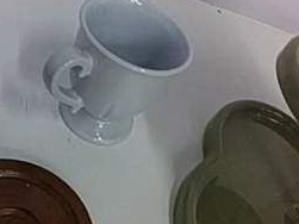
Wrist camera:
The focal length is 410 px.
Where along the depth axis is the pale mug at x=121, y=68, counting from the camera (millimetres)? 256 mm
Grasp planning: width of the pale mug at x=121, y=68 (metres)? 0.069 m
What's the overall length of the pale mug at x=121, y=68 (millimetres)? 116 mm
